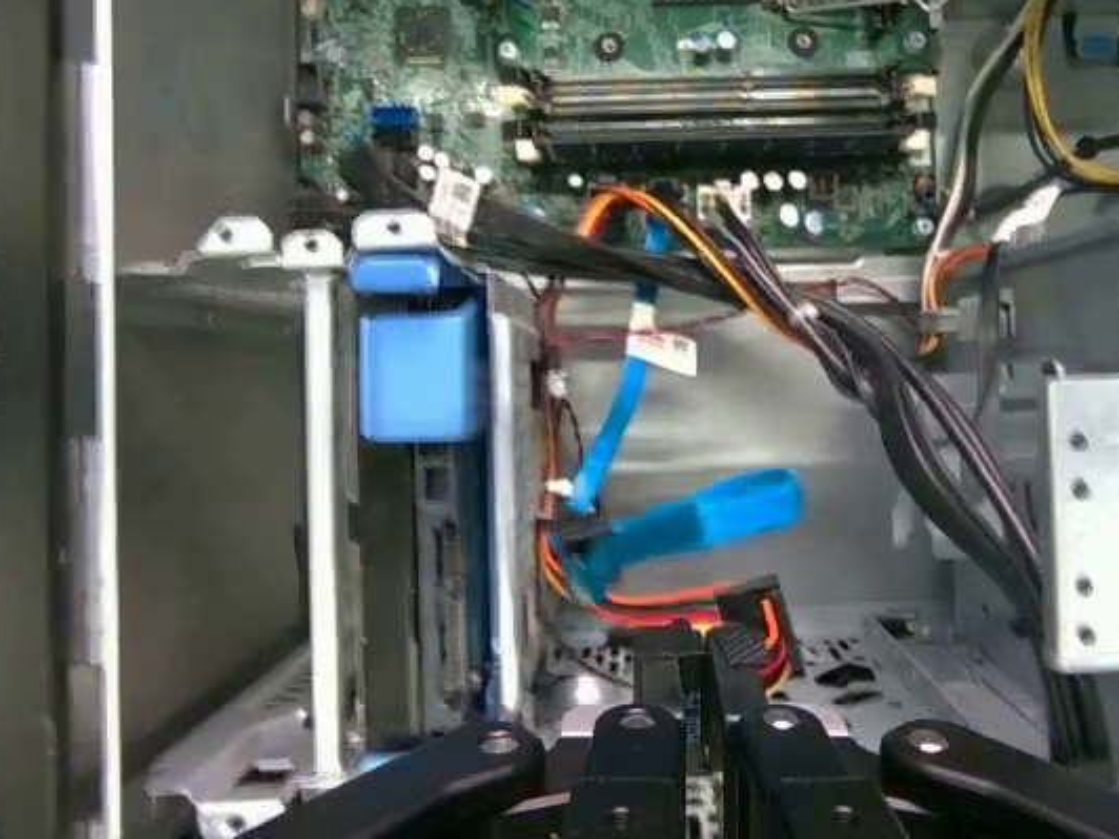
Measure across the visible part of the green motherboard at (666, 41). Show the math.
Real size: about 24.4 cm
Opposite edges: (301, 41), (934, 41)
Size in the image = 934 - 301 = 633 px
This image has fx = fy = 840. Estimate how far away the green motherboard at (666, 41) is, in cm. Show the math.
Distance from the camera = focal length * real size / size in the image = 840 * 24.4 / 633 = 32.4 cm
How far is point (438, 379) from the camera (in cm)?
17.8
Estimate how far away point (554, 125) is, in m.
0.311
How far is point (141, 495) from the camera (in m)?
0.204
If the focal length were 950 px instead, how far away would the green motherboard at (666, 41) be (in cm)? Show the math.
Distance from the camera = focal length * real size / size in the image = 950 * 24.4 / 633 = 36.6 cm
